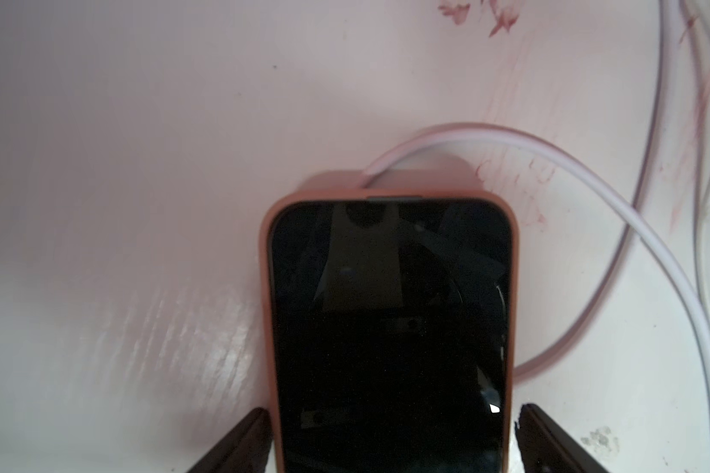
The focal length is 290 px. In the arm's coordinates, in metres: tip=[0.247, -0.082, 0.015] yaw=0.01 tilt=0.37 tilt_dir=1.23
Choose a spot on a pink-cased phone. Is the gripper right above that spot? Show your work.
Pink-cased phone: pixel (389, 356)
Where the gripper would land: (394, 419)
Gap right in the picture ≈ -0.003 m
Gap up in the picture ≈ 0.021 m
Picture right, in the arm's axes = (cos(yaw), sin(yaw)) = (cos(0.01), sin(0.01)) = (1.000, 0.010)
Picture up, in the arm's axes = (-sin(yaw), cos(yaw)) = (-0.010, 1.000)
Move = gap right · picture right + gap up · picture up = -0.003 · (1.000, 0.010) + 0.021 · (-0.010, 1.000) = (-0.003, 0.021) m
New position = tip + move = (0.247, -0.082) + (-0.003, 0.021) = (0.244, -0.061) m
Length of the move = √((-0.003)² + 0.021²) = 0.021 m
Lined up (within 0.02 m)? 0.021 ≥ 0.02, so no
